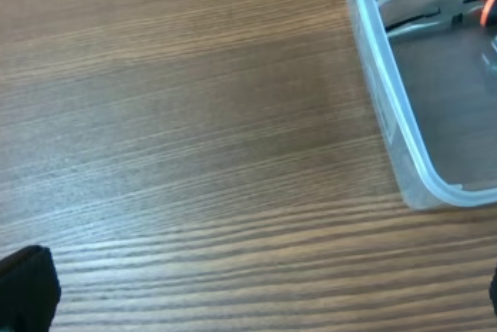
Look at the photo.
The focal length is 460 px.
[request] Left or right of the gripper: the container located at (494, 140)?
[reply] right
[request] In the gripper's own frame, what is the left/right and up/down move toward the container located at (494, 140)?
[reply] 137 mm to the right / 76 mm down
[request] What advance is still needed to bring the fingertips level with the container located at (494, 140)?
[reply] 182 mm
